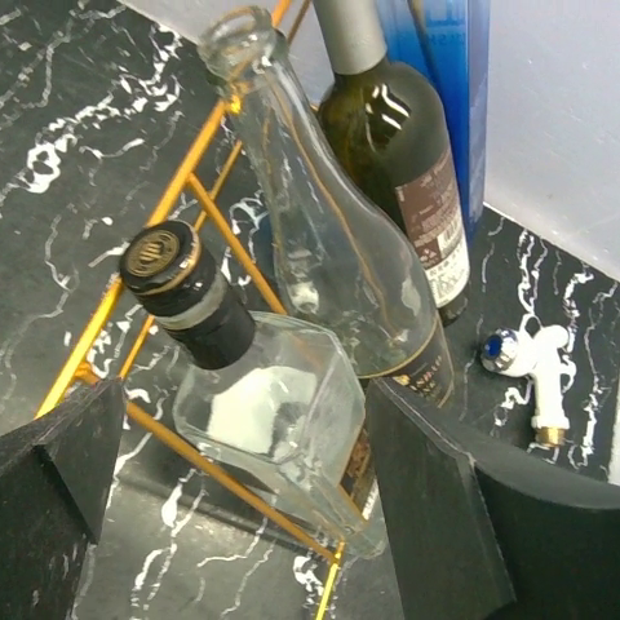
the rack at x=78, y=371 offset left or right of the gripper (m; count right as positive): -0.055
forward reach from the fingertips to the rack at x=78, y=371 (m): 0.024
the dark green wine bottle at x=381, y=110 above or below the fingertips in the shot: above
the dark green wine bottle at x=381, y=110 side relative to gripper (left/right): right
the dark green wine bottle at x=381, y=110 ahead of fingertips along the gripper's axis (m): 0.196
